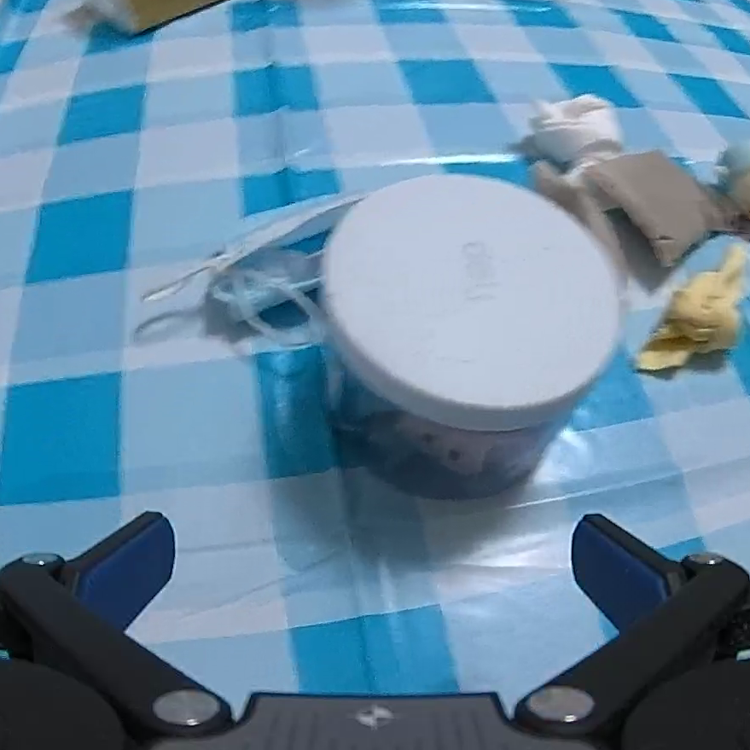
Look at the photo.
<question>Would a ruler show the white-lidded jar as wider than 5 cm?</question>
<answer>yes</answer>
